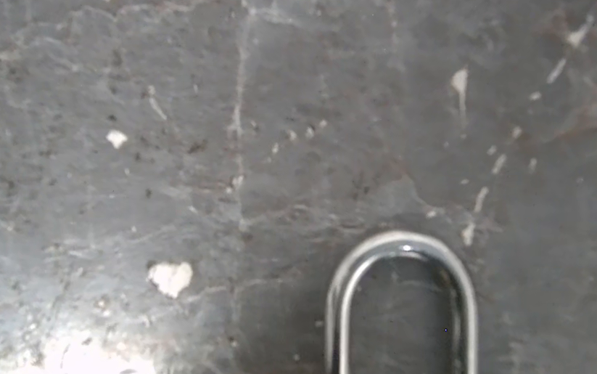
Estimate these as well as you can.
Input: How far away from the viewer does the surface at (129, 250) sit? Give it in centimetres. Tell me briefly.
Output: 9.4 cm, roughly.
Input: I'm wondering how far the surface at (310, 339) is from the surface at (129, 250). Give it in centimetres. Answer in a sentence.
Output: It comes to 3.9 cm.
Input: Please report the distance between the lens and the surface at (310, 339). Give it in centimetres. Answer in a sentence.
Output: The camera is 9.5 cm from the surface at (310, 339).
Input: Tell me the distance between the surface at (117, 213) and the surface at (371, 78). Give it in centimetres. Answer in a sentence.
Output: That's roughly 5.4 cm.
